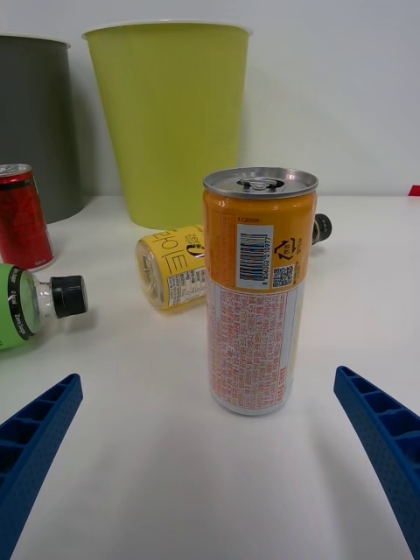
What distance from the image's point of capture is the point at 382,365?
239 millimetres

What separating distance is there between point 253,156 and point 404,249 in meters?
0.29

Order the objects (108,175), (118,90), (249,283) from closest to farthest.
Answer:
(249,283)
(118,90)
(108,175)

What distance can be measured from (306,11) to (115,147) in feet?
1.06

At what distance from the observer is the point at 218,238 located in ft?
0.49

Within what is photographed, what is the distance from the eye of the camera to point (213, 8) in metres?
0.47

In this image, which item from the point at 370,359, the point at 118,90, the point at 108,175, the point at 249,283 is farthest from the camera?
the point at 108,175

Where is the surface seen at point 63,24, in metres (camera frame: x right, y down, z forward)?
(-0.210, -0.371, 0.491)

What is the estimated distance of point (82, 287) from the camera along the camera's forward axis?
0.863 feet

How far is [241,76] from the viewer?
0.41 m

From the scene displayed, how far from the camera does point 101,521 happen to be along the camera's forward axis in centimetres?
15.6

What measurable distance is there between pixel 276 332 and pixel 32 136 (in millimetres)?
434

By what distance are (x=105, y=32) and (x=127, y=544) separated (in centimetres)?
43.4

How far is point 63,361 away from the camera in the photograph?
0.814 feet

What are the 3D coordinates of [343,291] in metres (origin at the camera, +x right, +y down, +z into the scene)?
(0.128, 0.010, 0.325)

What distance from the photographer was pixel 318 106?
20.83 inches

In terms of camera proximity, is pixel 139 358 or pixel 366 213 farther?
pixel 366 213

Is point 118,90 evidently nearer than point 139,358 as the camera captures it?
No

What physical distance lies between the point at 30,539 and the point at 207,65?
416mm

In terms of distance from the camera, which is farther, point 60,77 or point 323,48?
point 323,48

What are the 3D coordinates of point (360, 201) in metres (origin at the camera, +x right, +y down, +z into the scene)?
(0.250, -0.131, 0.564)

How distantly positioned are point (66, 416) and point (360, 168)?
59.3 cm

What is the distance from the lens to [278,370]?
186 millimetres
